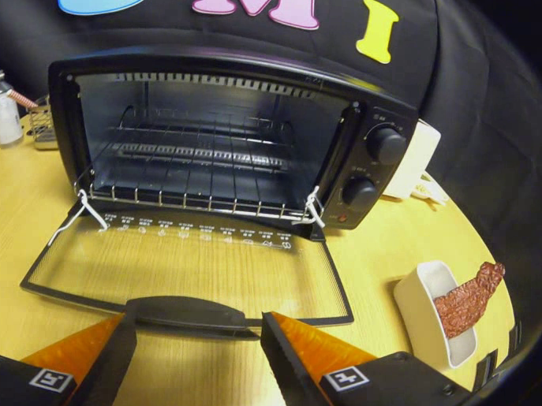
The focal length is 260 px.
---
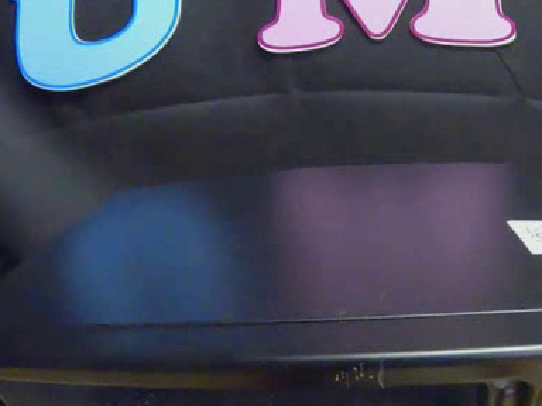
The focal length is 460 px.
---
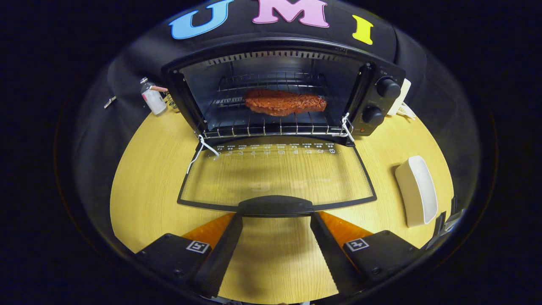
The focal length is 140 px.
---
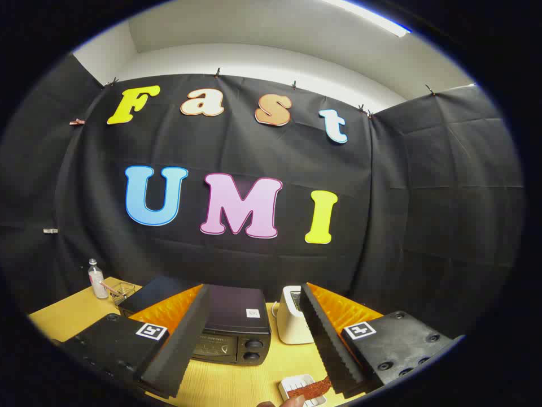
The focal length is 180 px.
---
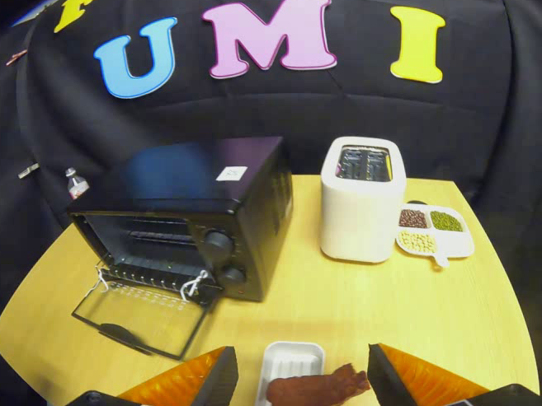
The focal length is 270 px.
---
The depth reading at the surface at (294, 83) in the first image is 0.177 m.
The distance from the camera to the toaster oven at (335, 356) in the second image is 0.116 m.
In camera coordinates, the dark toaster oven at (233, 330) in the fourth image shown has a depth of 0.253 m.
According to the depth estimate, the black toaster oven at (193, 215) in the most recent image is 0.298 m from the camera.
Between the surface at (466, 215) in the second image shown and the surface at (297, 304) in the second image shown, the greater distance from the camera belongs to the surface at (466, 215) in the second image shown.
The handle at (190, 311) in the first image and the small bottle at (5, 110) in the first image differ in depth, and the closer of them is the handle.
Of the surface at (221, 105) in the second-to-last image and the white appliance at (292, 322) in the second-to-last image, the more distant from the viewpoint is the surface at (221, 105) in the second-to-last image.
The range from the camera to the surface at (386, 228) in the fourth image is 0.926 m.
